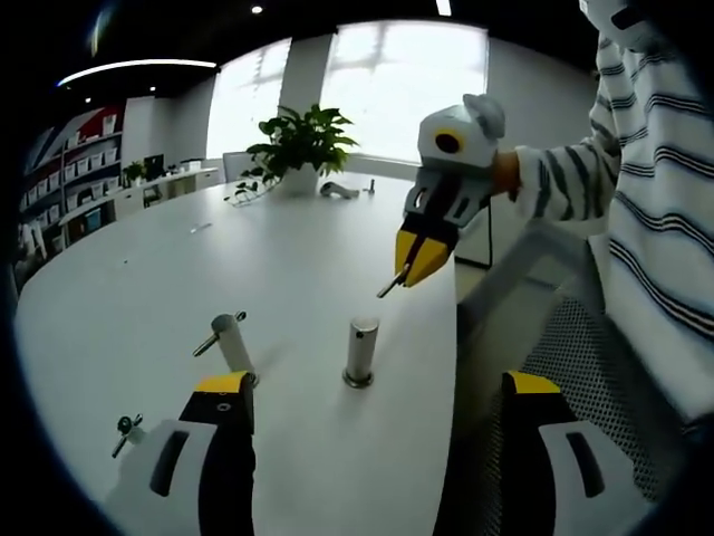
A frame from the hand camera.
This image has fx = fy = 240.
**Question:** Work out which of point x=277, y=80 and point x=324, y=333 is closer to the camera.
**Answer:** point x=324, y=333

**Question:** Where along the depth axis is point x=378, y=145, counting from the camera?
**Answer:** 2.24 m

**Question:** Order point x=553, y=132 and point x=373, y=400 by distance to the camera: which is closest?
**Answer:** point x=373, y=400

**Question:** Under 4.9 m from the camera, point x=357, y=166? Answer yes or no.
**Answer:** yes

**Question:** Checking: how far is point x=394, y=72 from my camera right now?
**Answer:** 1.81 m

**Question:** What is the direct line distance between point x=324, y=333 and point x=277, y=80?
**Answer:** 3.53 m

